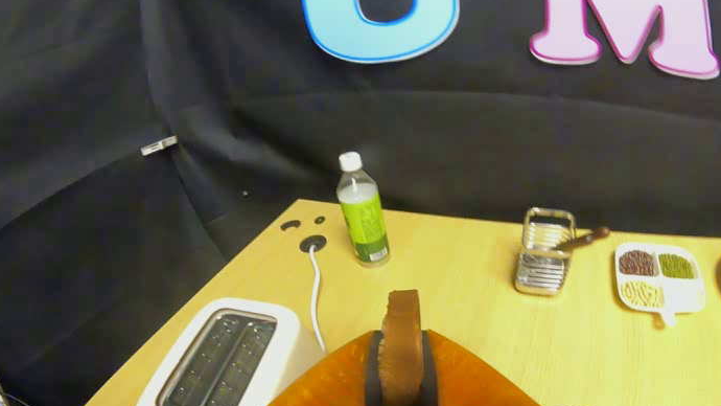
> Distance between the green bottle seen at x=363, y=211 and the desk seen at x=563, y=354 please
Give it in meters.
about 0.38 metres
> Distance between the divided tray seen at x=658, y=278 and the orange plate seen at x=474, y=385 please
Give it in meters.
about 0.51 metres
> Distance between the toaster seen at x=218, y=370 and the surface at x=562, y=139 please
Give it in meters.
about 0.64 metres
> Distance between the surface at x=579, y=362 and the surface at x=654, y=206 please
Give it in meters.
about 0.43 metres
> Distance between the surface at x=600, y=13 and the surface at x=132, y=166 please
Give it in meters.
about 1.07 metres
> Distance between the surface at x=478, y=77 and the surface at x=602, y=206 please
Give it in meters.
about 0.38 metres
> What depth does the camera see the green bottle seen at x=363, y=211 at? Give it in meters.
about 0.53 metres
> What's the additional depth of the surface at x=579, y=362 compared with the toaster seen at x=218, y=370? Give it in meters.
about 0.07 metres
